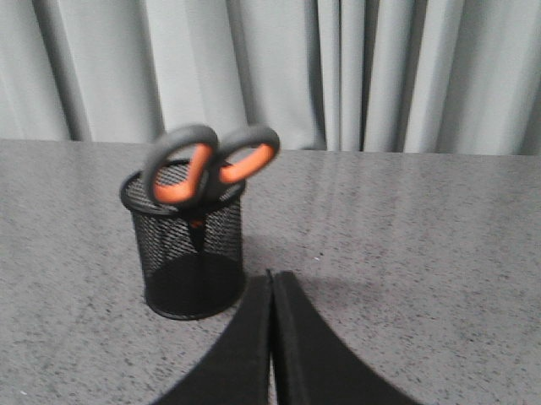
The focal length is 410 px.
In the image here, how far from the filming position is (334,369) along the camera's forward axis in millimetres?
69

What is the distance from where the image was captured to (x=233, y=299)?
1.045 feet

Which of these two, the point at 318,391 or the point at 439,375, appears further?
the point at 439,375

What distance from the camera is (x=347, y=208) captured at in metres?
0.45

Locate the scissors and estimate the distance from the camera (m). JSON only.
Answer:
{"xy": [207, 164], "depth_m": 0.228}

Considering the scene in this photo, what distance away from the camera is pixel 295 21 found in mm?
554

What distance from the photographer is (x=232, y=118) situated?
617 millimetres

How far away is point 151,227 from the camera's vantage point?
27.1 centimetres

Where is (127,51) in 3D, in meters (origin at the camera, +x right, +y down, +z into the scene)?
(-0.209, -0.203, 0.596)

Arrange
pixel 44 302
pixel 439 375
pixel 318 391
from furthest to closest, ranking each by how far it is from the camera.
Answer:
pixel 44 302
pixel 439 375
pixel 318 391

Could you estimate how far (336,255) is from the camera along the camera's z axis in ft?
1.24

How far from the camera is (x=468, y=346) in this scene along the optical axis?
11.20 inches

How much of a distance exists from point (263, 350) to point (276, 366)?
0.02 metres

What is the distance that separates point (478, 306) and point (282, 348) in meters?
0.29

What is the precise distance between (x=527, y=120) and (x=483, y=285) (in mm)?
333

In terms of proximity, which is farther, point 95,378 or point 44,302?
point 44,302

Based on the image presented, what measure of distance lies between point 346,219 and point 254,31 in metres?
0.31

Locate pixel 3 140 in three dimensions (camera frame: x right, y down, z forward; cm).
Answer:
(-41.8, -8.3, 64.7)

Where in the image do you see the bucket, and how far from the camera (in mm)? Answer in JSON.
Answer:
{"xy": [188, 245], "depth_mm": 277}
